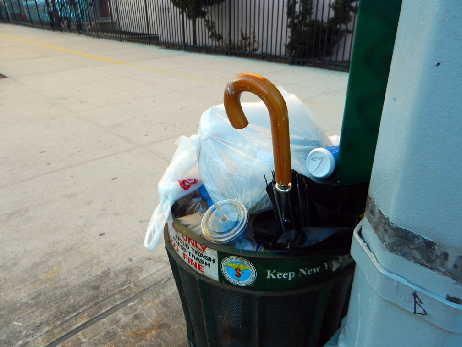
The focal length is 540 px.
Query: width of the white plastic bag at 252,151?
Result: ~26.3 centimeters
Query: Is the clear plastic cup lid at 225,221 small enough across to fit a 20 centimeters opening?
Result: yes
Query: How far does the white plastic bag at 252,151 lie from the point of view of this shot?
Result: ~112.1 centimeters
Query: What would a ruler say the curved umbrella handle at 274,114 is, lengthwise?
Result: ~20.6 centimeters
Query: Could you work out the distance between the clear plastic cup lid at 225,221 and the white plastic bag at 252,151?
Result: ~19.2 centimeters
